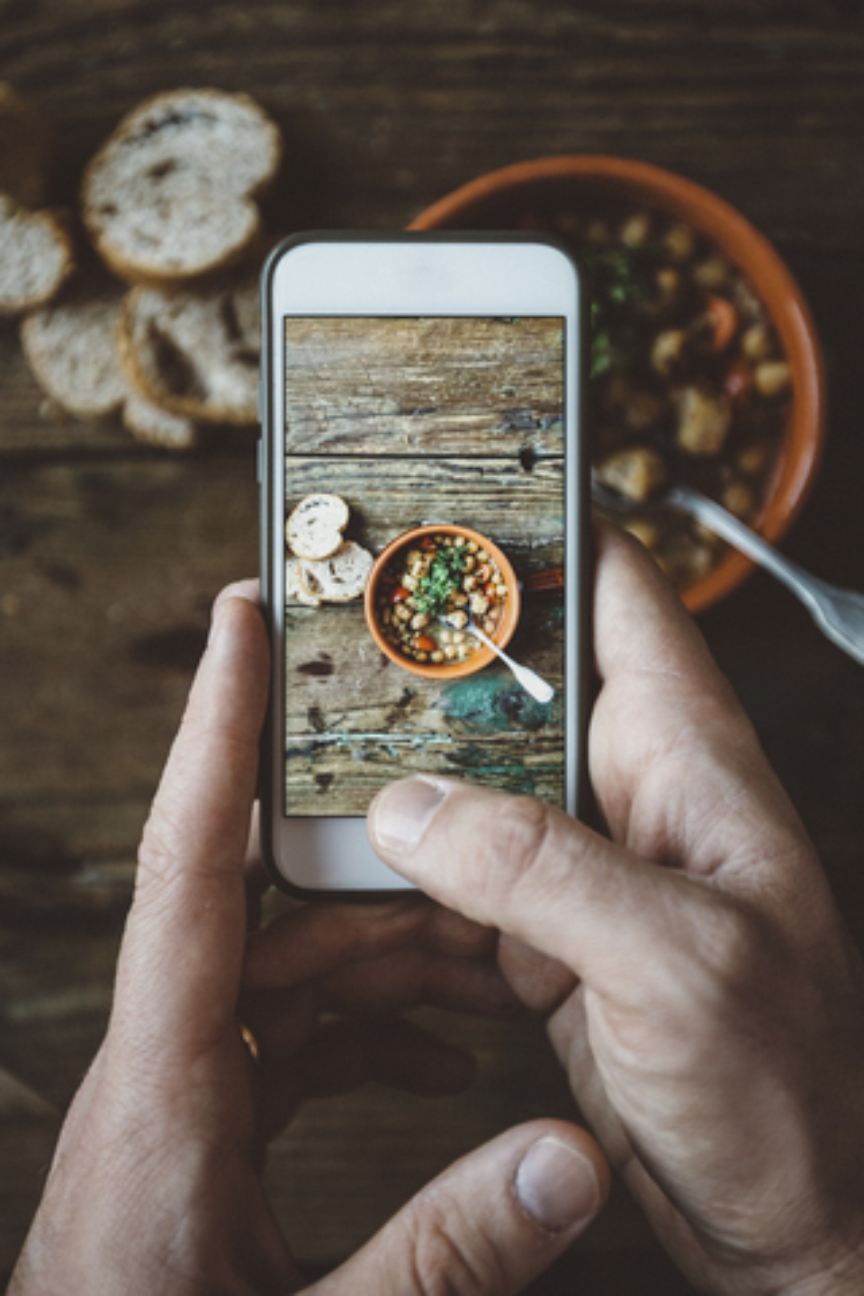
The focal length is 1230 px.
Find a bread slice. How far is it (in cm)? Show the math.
Position in the image: (179, 184)
Endpoints: (109, 265), (257, 106)
Size in the image = sqrt((257 - 109)^2 + (265 - 106)^2) = 217 px
True size: about 6.9 cm
Distance = focal length * true size / size in the image = 1230 * 6.9 / 217 = 39.1 cm
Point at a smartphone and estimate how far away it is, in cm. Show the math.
Position in the image: (417, 530)
Endpoints: (390, 892), (444, 233)
Size in the image = sqrt((444 - 390)^2 + (892 - 233)^2) = 661 px
True size: about 16.6 cm
Distance = focal length * true size / size in the image = 1230 * 16.6 / 661 = 30.9 cm
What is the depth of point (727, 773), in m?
0.29
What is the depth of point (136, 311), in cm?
40.0
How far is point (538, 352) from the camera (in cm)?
31.0
